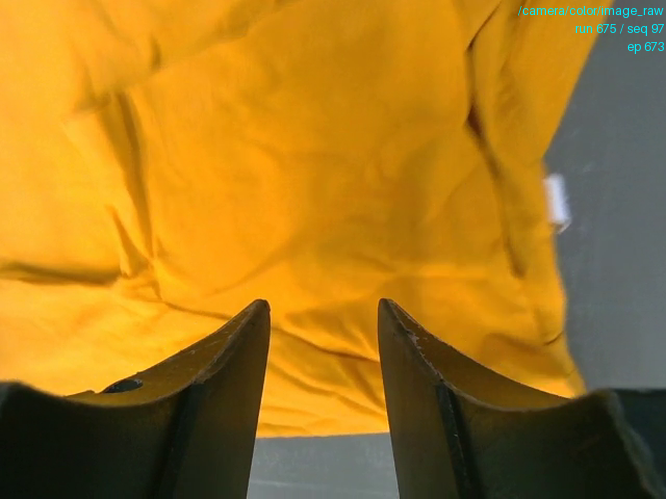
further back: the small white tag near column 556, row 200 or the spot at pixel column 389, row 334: small white tag near column 556, row 200
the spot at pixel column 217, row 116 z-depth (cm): 15.7
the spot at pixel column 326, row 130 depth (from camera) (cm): 15.0
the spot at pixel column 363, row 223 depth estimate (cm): 16.2
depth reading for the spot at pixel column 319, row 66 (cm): 14.2
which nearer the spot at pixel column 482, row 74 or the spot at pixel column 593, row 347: spot at pixel column 482, row 74
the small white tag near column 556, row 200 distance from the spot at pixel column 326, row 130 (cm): 8.9
